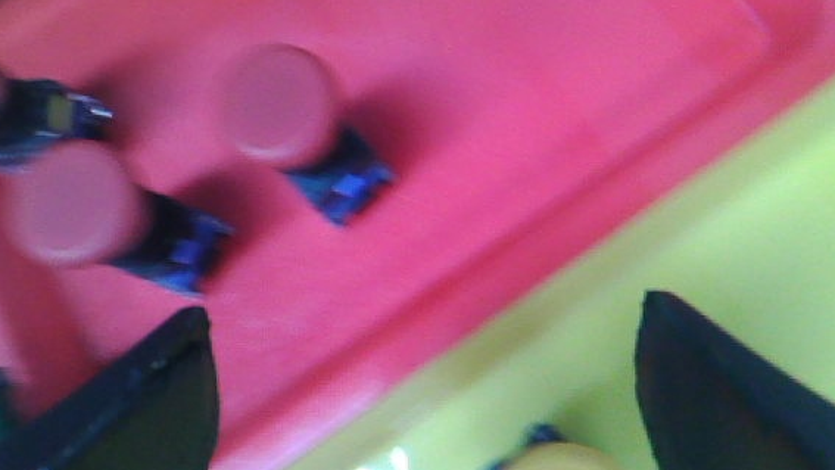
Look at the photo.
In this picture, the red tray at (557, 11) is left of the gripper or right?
Right
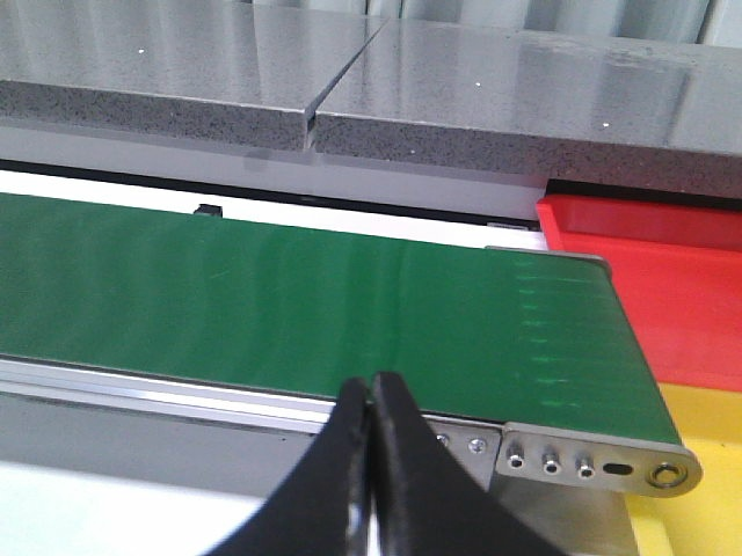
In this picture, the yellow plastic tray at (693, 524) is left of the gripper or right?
Right
